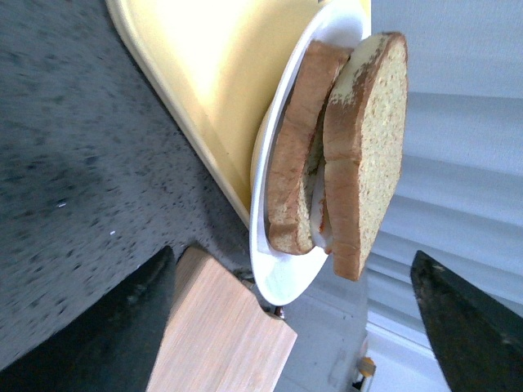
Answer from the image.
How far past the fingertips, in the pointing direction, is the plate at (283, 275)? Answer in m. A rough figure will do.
That'd be 0.08 m.
